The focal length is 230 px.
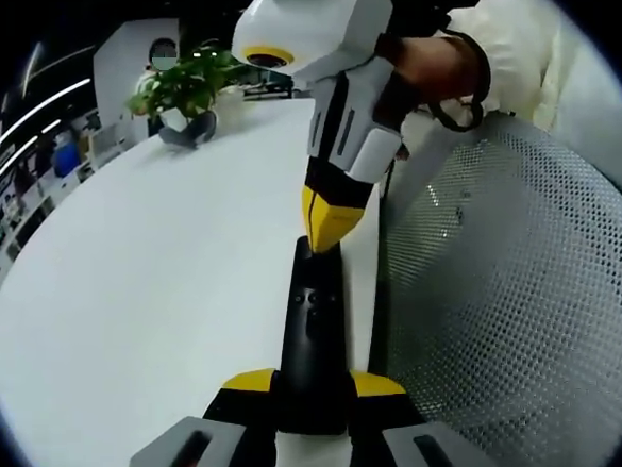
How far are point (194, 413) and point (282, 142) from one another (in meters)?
0.484

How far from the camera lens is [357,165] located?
109 millimetres

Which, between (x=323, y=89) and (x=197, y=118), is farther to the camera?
(x=197, y=118)

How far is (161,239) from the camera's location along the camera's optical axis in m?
0.220

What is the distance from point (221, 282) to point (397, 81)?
0.184 metres

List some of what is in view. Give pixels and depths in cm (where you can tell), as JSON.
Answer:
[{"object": "wide white table", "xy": [165, 263], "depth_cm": 19.1}, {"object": "potted plant", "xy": [188, 86], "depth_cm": 45.7}, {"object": "grey mesh chair", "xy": [518, 294]}, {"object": "black remote control", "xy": [308, 326], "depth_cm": 11.5}]

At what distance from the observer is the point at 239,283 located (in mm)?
171

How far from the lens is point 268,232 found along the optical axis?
0.220 metres

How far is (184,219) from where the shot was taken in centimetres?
24.7

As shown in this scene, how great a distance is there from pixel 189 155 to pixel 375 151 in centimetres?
50.0

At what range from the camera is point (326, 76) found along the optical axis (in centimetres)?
11.7

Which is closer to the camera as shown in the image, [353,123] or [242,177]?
[353,123]

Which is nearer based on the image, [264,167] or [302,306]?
[302,306]

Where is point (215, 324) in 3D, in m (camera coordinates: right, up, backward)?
(-0.070, -0.064, -0.142)

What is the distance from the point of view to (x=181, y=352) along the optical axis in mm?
123

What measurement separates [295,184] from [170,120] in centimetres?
55.4

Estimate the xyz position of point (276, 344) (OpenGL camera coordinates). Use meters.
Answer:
(-0.022, -0.071, -0.132)

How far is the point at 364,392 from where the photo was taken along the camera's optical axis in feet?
0.241
